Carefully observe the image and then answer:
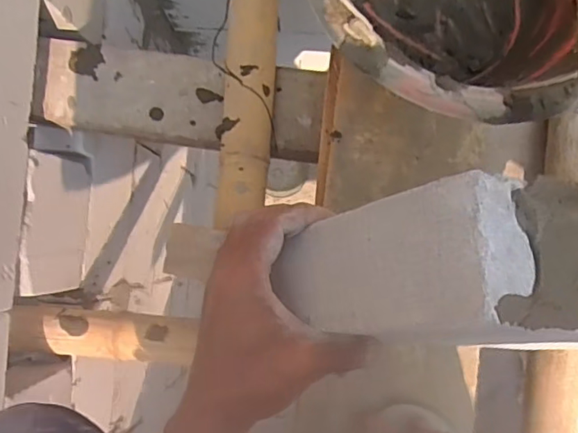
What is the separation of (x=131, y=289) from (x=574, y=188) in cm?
95.4

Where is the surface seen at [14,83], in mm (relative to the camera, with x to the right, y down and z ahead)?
(-313, -152, 620)

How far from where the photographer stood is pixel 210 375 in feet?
1.16

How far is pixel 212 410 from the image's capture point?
34.2cm

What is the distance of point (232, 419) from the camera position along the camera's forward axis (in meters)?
0.34

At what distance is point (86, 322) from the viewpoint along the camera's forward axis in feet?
2.59

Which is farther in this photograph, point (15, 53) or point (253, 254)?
point (15, 53)

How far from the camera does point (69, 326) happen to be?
782 millimetres

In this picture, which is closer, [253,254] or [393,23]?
[253,254]

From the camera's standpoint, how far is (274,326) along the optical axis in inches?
13.87

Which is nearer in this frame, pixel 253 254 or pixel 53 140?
pixel 253 254

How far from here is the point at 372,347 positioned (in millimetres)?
558

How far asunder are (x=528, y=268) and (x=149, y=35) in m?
1.00

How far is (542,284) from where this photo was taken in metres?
0.28

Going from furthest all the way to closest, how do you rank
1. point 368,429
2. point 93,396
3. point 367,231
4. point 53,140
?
1. point 93,396
2. point 53,140
3. point 368,429
4. point 367,231

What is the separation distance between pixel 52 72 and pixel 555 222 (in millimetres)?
676

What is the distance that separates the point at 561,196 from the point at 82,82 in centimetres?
63.4

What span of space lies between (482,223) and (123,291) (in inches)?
34.48

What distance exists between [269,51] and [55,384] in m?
0.55

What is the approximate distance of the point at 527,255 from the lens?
27.8 cm

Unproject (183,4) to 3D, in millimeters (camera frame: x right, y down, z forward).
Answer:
(-228, -457, 1183)

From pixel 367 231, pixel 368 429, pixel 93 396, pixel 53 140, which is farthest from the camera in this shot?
pixel 93 396

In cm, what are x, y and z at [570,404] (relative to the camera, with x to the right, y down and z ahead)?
(30.7, 20.6, 62.1)
